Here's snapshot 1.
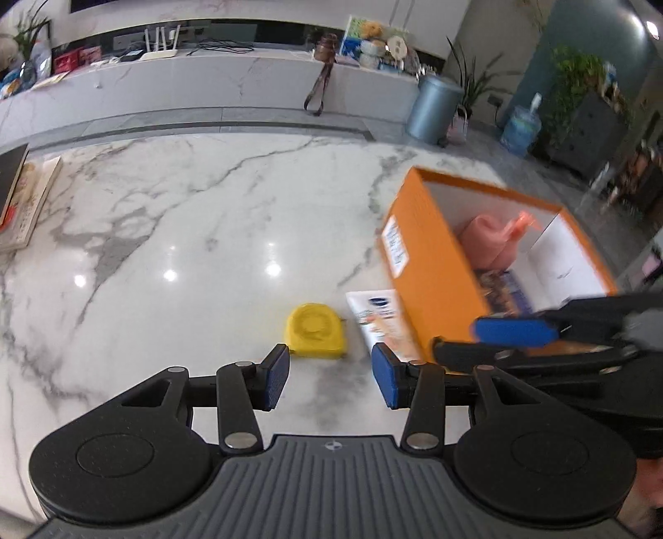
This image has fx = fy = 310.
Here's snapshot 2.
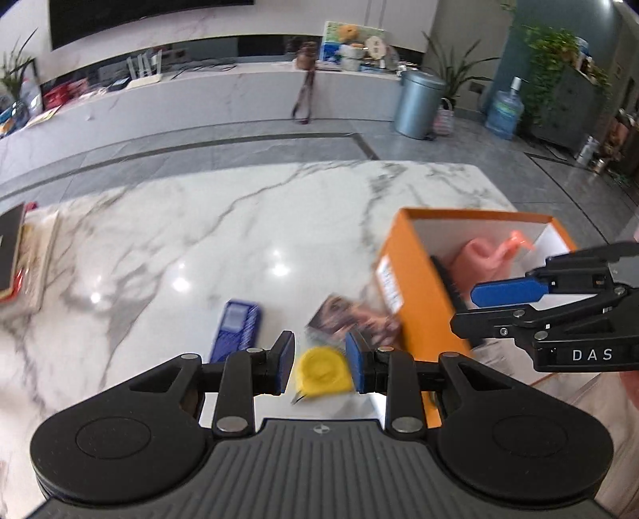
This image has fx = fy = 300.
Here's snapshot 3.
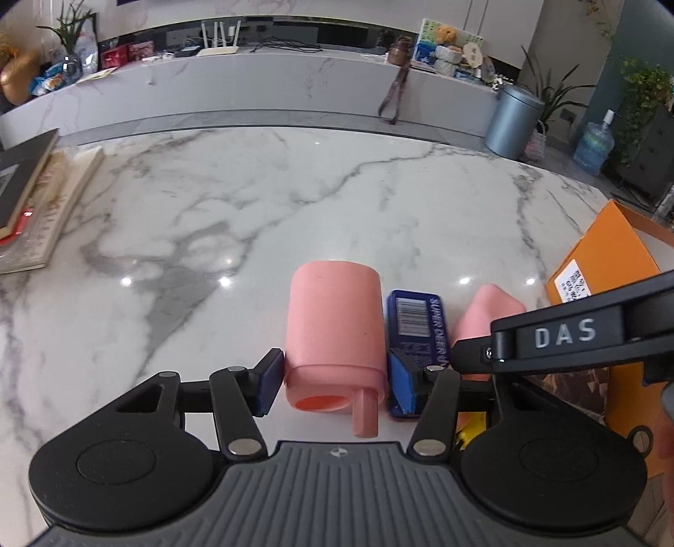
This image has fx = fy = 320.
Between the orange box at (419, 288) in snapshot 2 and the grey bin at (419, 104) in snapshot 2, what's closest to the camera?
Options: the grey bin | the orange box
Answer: the orange box
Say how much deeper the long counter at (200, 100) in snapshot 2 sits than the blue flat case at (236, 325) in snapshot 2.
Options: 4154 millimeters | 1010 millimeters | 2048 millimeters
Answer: 1010 millimeters
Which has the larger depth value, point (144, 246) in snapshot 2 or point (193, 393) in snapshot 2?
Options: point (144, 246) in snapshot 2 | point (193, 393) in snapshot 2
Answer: point (144, 246) in snapshot 2
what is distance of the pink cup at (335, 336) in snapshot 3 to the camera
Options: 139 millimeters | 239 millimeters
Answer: 139 millimeters
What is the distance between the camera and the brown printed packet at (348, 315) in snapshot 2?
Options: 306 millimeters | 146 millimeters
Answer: 306 millimeters
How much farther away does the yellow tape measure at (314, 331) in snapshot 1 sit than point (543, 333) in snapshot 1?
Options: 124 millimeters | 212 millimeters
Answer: 124 millimeters
